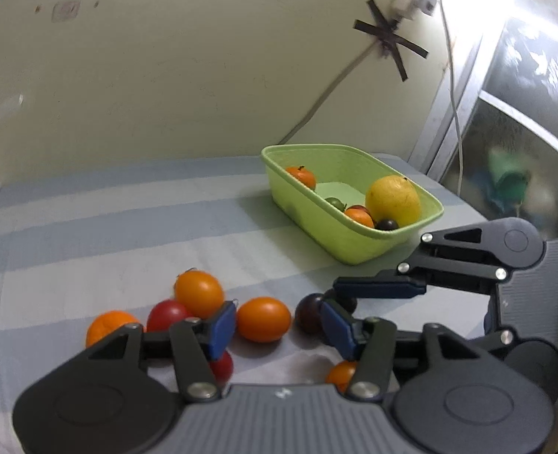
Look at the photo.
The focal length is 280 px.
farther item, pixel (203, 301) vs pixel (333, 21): pixel (333, 21)
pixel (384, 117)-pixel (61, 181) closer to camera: pixel (61, 181)
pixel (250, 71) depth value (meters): 0.339
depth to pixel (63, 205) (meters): 0.228
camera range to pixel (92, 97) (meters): 0.249
